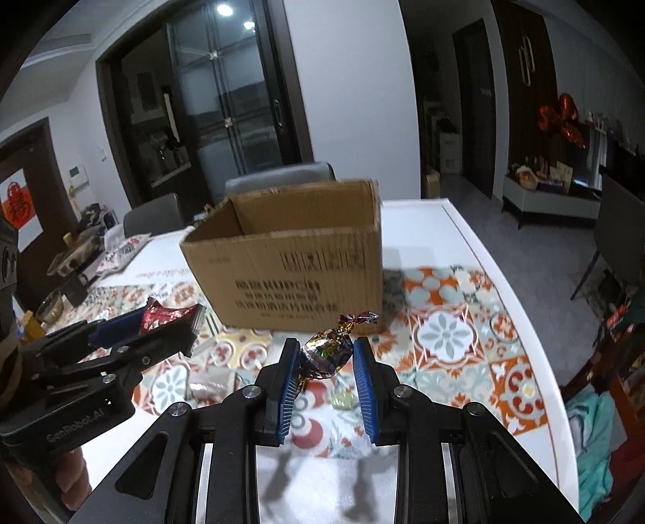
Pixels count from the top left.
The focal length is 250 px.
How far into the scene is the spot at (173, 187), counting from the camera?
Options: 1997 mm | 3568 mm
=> 1997 mm
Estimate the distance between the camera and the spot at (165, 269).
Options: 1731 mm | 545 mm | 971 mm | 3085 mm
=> 545 mm
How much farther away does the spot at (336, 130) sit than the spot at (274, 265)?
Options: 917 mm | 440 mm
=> 917 mm
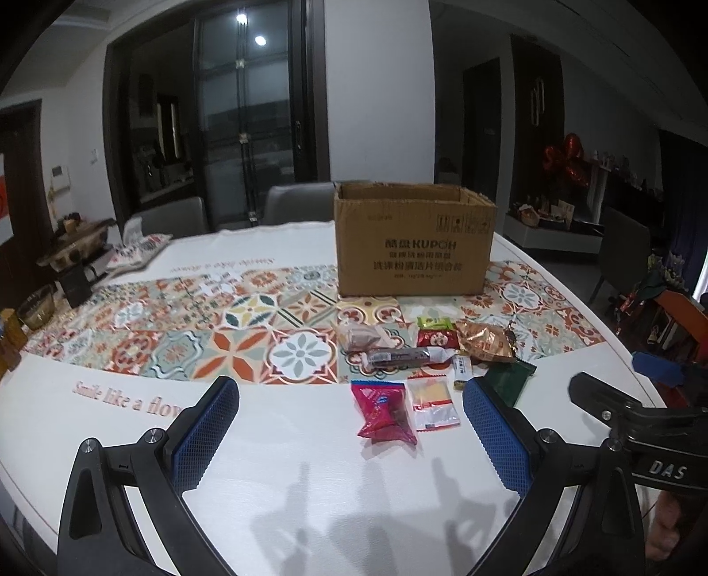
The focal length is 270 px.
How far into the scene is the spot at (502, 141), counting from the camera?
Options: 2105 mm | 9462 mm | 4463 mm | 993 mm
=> 2105 mm
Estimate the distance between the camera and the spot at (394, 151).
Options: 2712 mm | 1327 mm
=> 1327 mm
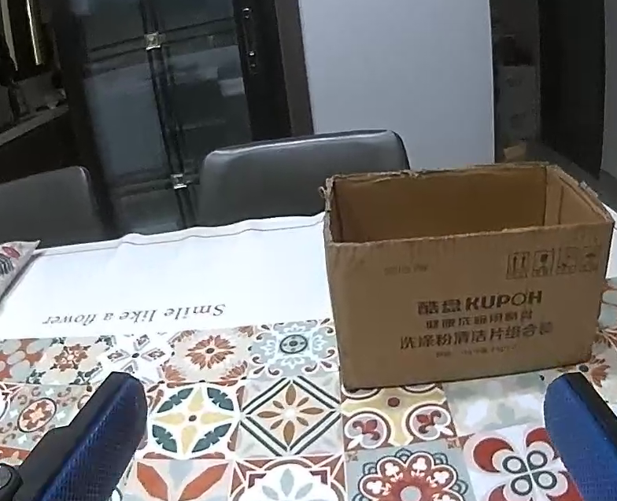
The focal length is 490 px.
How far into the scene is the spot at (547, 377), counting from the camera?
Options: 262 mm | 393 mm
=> 393 mm
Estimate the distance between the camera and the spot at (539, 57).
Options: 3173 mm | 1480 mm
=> 3173 mm
